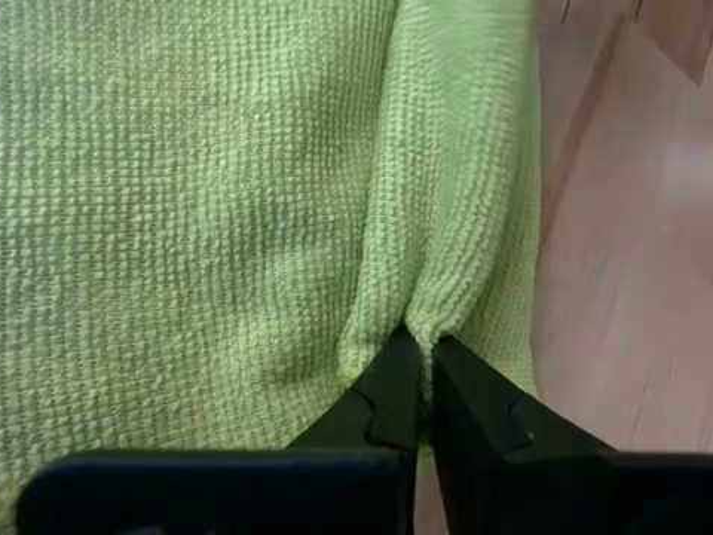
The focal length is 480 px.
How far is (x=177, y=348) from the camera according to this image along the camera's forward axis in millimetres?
104

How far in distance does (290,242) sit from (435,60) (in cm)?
5.7

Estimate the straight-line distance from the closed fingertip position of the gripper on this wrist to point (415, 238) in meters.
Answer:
0.03

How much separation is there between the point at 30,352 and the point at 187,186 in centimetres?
4.5

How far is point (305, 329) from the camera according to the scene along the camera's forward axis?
10.9 cm

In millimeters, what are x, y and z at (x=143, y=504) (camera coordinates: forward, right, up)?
(36, -16, -17)

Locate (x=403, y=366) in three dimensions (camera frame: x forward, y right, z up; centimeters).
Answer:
(8.4, 0.8, -1.7)

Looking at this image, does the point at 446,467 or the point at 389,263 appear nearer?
the point at 446,467

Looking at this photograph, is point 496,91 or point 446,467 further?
point 496,91

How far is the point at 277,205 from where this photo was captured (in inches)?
4.38

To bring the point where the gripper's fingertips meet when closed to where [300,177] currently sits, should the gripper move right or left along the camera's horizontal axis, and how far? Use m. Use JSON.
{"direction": "left", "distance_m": 0.030}

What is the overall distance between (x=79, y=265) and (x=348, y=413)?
0.07m

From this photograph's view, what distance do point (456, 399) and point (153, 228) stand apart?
73 millimetres

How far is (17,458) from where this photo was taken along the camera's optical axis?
0.09m

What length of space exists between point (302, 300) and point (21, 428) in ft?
0.19

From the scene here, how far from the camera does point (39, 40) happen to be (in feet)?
0.34

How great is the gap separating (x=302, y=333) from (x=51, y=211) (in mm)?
56

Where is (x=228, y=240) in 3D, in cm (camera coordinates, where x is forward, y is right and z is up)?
(10.9, -2.8, 0.6)

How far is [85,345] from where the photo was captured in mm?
100

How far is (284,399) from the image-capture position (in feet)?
0.35

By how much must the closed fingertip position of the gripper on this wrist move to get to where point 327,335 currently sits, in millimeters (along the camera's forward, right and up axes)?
(3, -23, 5)

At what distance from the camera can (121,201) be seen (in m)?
0.10

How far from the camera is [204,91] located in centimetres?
11.3
